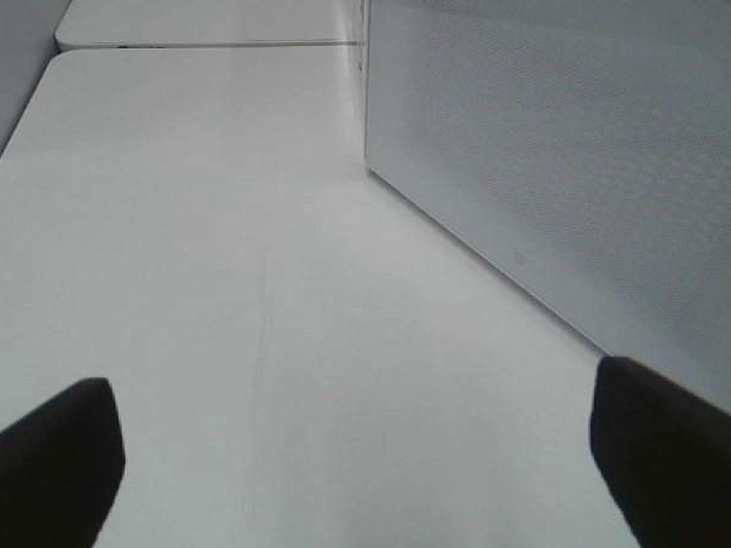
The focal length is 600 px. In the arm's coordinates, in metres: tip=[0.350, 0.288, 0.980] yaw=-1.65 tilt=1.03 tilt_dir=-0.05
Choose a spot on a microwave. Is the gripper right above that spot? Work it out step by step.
Microwave: at (556, 157)
Where the gripper would land: below the image
Error right in the image: about 0.117 m
Error up in the image: about 0.226 m
Image right, in the arm's axes = (cos(yaw), sin(yaw)) = (cos(-1.65), sin(-1.65)) = (-0.079, -0.997)
Image up, in the arm's axes = (-sin(yaw), cos(yaw)) = (0.997, -0.079)
Move = error right * image right + error up * image up = 0.117 * (-0.079, -0.997) + 0.226 * (0.997, -0.079) = (0.216, -0.135) m
New position = tip + move = (0.350, 0.288) + (0.216, -0.135) = (0.566, 0.153) m
Length of the move = sqrt(0.216^2 + (-0.135)^2) = 0.255 m
Lined up (within 0.02 m)? 0.255 >= 0.02, so no
